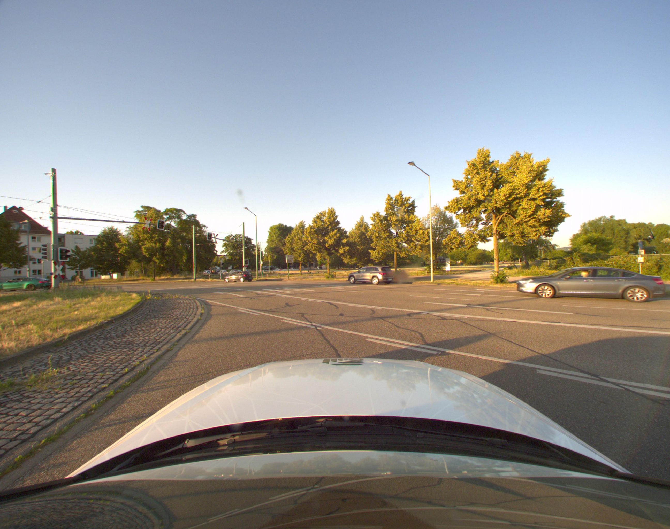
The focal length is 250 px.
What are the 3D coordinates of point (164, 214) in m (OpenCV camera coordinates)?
(-31.38, -8.65, 44.76)

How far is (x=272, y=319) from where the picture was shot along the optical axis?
7394 mm

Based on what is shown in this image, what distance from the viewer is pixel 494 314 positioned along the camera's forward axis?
777cm

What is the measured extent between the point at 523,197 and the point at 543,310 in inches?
451

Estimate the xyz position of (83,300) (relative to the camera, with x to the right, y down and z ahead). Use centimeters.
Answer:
(-1141, 165, 1118)

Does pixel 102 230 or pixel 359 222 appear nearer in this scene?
pixel 359 222

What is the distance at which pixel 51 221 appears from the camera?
19023mm

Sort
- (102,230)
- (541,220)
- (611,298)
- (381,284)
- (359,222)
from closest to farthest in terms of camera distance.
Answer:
(611,298) → (541,220) → (381,284) → (359,222) → (102,230)

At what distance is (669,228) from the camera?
220 feet

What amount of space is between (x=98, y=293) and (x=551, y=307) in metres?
21.7

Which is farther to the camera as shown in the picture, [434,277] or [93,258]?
[93,258]

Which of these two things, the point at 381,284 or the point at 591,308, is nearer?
the point at 591,308

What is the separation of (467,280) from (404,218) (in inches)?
330

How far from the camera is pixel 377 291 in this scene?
15328 mm

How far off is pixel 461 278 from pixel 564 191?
10393 millimetres

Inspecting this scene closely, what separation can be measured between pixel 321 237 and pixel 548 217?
76.7ft

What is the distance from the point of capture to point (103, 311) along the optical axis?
814 cm

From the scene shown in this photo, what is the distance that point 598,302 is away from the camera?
1012 centimetres

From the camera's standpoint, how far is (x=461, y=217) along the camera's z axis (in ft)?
65.0

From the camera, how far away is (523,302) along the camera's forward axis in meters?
10.2

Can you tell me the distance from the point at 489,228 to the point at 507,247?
29.2 metres

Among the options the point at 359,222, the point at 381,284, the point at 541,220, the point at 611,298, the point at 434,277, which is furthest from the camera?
the point at 359,222

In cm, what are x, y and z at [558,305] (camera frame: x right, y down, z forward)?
(816, 157, 935)
